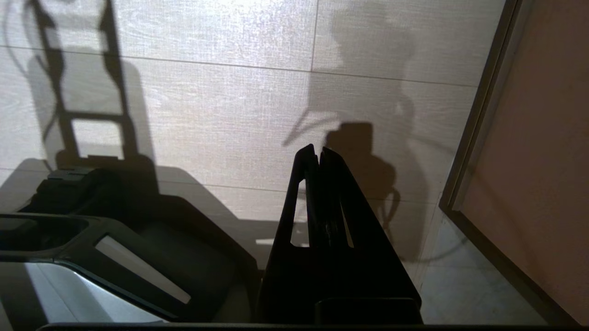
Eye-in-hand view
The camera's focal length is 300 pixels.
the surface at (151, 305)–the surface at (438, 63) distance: 46.7 centimetres
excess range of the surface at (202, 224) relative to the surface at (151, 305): 23.8 centimetres
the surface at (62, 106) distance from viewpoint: 45.6 centimetres
